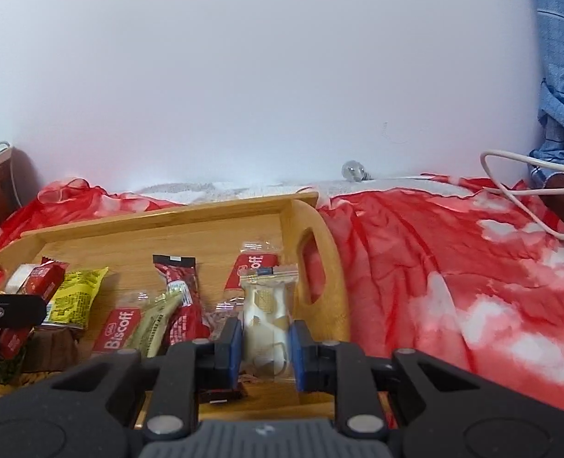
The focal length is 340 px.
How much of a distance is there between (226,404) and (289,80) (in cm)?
43.1

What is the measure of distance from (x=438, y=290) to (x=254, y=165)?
37.3 centimetres

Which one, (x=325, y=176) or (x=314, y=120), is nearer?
(x=314, y=120)

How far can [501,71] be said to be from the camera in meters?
0.402

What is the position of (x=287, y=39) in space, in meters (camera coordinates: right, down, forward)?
(0.011, -0.266, 0.432)

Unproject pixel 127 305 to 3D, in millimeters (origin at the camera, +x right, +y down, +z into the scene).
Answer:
(-120, 59, 245)

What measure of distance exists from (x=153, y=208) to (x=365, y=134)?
31.8 cm

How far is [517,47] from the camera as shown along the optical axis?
37.5 cm

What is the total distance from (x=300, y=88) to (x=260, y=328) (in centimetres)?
41.4

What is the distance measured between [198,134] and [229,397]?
44.0 centimetres

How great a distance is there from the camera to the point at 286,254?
0.965ft

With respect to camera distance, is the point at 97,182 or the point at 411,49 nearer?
the point at 411,49

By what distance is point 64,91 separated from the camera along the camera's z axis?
0.488 meters

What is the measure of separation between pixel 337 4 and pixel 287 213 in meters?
0.306

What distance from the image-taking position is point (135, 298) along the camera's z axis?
0.834 ft

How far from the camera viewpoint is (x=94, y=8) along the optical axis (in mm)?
410

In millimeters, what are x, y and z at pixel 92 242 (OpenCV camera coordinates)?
(-215, 13, 349)

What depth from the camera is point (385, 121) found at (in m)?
0.477

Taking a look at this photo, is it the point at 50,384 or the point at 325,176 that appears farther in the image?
the point at 325,176

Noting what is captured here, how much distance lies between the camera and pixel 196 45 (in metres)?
0.445

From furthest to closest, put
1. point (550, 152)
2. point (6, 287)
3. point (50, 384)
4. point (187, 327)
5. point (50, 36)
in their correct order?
1. point (50, 36)
2. point (550, 152)
3. point (6, 287)
4. point (187, 327)
5. point (50, 384)

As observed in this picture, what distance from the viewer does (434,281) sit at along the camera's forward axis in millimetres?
238

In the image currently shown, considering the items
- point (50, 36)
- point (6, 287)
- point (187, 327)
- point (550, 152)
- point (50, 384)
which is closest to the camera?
point (50, 384)
